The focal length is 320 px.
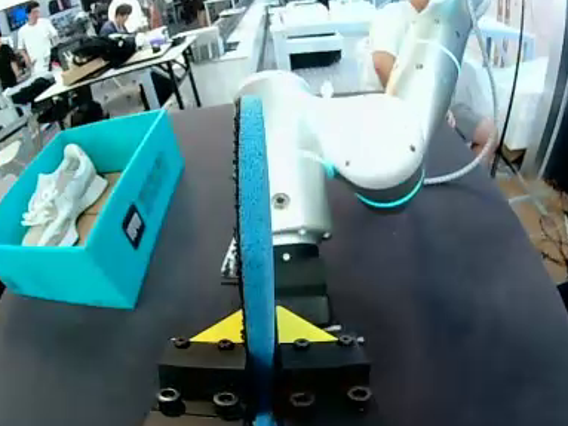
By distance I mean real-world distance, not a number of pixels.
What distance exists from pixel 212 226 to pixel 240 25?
3.38 metres

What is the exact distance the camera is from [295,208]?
0.927 ft

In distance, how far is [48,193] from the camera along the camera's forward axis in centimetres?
46.4

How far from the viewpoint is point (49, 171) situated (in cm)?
55.1

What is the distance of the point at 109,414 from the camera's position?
0.951ft

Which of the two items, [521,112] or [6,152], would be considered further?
[6,152]

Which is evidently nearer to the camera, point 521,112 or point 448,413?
point 448,413

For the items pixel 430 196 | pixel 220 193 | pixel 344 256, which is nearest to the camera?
pixel 344 256

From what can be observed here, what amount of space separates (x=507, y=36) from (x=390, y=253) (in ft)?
7.51

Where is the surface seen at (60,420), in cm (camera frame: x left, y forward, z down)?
(29.0, 26.9, 29.0)

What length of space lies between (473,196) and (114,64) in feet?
6.82

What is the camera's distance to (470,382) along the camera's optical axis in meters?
0.29

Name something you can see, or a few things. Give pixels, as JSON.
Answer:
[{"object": "insole", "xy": [255, 211]}]

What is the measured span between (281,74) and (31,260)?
1.365 feet

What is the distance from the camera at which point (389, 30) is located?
99.3 cm

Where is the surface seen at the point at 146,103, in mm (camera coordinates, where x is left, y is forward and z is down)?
(1219, 2466, -961)

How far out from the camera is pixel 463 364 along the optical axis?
0.31m

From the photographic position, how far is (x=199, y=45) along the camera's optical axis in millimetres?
2075
